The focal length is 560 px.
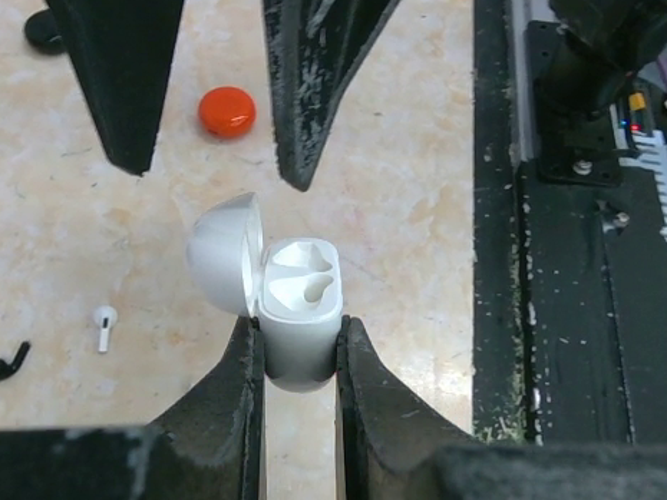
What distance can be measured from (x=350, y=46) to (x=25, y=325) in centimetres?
33.7

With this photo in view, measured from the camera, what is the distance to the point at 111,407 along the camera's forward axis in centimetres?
35.6

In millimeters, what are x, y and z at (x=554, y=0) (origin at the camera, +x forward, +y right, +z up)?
(437, 168, 190)

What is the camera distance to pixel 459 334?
0.40m

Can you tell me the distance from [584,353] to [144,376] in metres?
0.31

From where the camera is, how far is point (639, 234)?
0.45 meters

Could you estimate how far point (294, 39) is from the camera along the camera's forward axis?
0.386 ft

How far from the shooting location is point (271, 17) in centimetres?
11.6

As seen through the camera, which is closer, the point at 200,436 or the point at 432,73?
the point at 200,436

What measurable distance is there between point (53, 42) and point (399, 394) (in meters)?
0.53

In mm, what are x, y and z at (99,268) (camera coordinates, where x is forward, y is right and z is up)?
(405, -173, -14)

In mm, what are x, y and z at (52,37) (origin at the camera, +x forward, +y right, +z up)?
(500, -257, 194)

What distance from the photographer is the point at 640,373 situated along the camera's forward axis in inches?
15.49

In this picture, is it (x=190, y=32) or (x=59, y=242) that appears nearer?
(x=59, y=242)

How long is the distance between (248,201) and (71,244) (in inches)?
12.65

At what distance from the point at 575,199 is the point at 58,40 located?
475mm

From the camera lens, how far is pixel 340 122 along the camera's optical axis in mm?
495

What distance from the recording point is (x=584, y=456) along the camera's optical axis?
0.112 feet

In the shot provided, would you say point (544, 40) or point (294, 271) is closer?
point (294, 271)

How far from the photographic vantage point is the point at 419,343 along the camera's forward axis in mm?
398

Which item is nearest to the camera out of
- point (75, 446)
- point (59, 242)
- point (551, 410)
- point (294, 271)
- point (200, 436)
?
point (75, 446)

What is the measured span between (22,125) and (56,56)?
0.09 m

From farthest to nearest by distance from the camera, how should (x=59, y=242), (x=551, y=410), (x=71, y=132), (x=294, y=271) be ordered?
1. (x=71, y=132)
2. (x=59, y=242)
3. (x=551, y=410)
4. (x=294, y=271)
